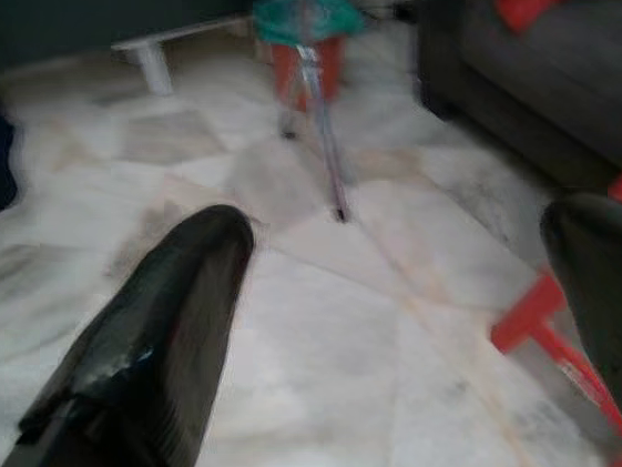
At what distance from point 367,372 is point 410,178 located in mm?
547

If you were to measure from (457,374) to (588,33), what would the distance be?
2.317ft

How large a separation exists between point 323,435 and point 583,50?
875 mm

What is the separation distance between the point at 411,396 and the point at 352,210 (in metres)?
0.46

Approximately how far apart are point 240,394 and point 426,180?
0.70 metres

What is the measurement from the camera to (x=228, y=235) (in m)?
0.09

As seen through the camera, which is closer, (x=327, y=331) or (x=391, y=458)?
(x=391, y=458)

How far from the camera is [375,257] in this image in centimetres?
98.3

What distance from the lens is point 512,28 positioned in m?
0.93

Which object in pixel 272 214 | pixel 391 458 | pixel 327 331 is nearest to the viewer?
pixel 391 458

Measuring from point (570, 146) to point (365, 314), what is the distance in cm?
58.8

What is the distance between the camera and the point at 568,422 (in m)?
0.77

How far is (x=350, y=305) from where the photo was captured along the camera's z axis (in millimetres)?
904

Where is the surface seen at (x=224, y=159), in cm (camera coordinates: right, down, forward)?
(-23.3, -20.2, 121.5)

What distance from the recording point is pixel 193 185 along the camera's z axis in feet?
3.75

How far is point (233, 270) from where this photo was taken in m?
0.09

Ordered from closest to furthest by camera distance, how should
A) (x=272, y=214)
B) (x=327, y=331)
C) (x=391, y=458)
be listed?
(x=391, y=458) → (x=327, y=331) → (x=272, y=214)

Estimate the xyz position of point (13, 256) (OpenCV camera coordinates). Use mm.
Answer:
(-658, 52, 1000)

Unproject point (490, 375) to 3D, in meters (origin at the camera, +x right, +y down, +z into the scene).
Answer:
(0.337, 0.266, 0.821)

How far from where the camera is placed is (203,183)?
1.15 metres

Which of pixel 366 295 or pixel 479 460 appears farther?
pixel 366 295

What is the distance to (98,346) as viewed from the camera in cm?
6.3

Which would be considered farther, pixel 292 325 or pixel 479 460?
pixel 292 325
